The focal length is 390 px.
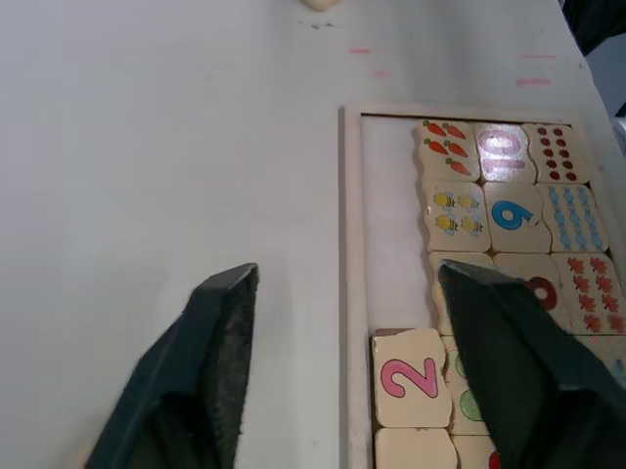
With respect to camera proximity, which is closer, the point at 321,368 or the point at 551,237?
the point at 321,368

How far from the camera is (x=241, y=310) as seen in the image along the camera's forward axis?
7.9 cm

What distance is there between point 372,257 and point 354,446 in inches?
2.92

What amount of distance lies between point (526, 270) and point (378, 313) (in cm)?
6.9

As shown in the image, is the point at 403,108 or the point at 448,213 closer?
the point at 448,213

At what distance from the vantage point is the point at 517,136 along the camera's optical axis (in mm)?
197

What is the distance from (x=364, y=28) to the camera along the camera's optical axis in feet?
0.755

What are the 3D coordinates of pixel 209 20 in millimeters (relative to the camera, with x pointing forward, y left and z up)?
(226, 61, 127)

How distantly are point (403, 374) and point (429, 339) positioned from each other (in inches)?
0.70

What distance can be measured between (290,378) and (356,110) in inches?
5.37

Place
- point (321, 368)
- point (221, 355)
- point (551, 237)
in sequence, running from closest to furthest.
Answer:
point (221, 355)
point (321, 368)
point (551, 237)

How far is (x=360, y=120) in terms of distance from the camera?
20.1cm

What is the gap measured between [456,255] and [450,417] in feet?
0.215

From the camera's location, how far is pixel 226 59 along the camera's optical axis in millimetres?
214

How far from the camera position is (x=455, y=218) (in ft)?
0.575

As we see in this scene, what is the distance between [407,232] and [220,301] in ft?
0.393

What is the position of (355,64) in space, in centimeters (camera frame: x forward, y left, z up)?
(21.8, -2.4, 9.6)

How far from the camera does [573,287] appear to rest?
0.164 m

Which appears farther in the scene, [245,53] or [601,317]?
[245,53]

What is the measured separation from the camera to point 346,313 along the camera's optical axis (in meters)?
0.159

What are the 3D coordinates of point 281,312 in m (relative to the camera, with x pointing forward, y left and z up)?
(0.159, 0.013, -0.032)

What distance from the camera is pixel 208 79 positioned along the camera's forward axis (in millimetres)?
207

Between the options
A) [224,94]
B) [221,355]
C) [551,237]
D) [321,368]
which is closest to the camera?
[221,355]
